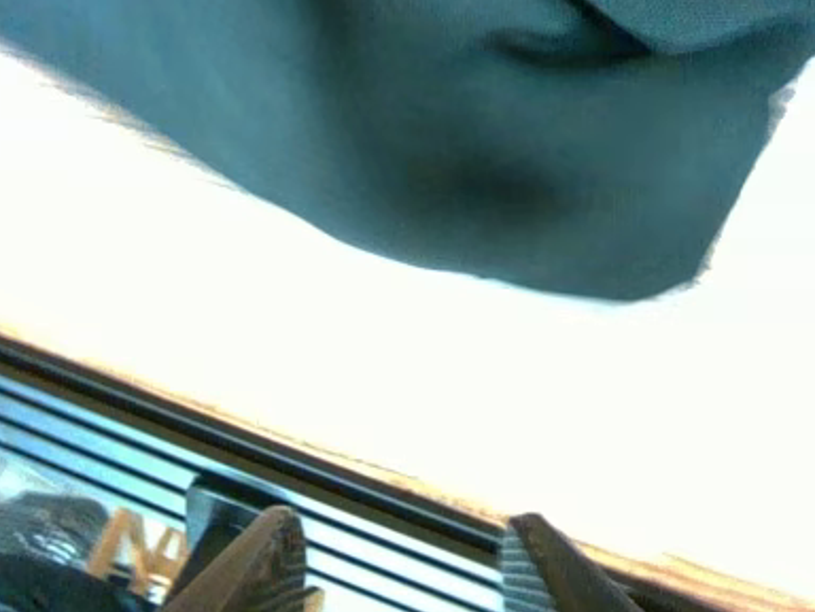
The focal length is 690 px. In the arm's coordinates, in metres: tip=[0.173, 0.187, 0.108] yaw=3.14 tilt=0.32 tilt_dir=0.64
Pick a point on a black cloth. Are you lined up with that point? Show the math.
Black cloth: at (480, 83)
Going straight down, the gripper lands at: (515, 184)
Gap right in the picture ~ -0.011 m
Gap up in the picture ~ 0.026 m
Picture right, in the arm's axes = (cos(yaw), sin(yaw)) = (cos(3.14), sin(3.14)) = (-1.000, 0.002)
Picture up, in the arm's axes = (-sin(yaw), cos(yaw)) = (-0.002, -1.000)
Move = gap right * picture right + gap up * picture up = -0.011 * (-1.000, 0.002) + 0.026 * (-0.002, -1.000) = (0.011, -0.026) m
Goal = tip + move = (0.173, 0.187) + (0.011, -0.026) = (0.184, 0.161) m
Length of the move = sqrt(0.011**2 + (-0.026)**2) = 0.028 m
Lined up (within 0.02 m)? 0.028 >= 0.02, so no
